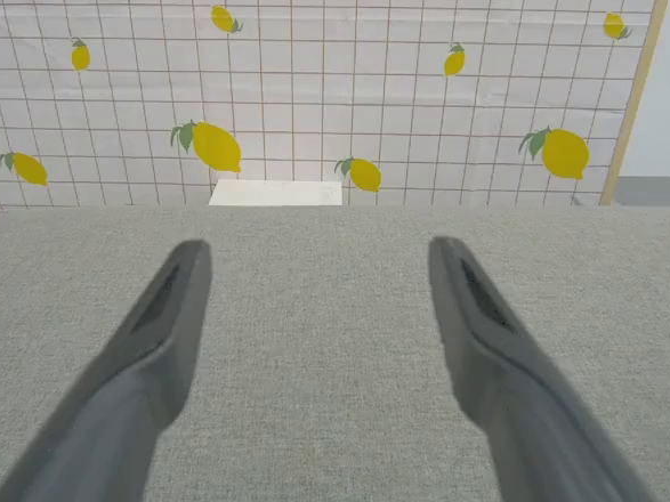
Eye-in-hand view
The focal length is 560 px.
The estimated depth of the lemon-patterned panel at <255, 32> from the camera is 82 cm.
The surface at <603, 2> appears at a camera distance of 81 cm.
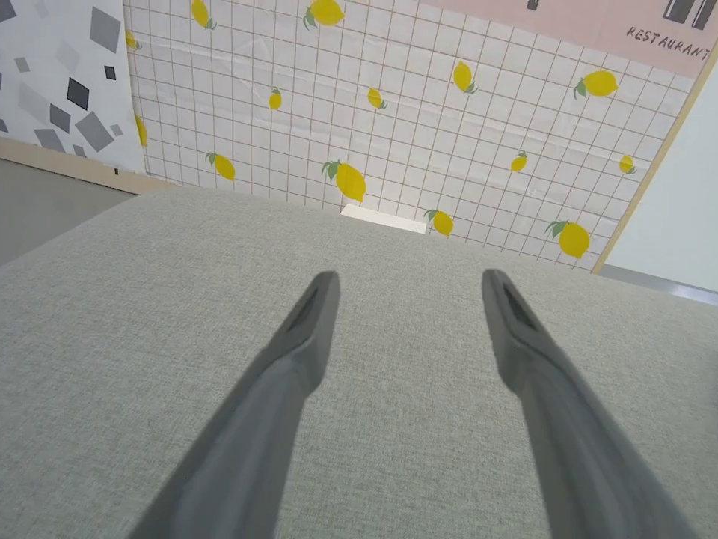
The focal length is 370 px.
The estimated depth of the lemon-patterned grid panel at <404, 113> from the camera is 80 cm.
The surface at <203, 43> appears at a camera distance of 82 cm.
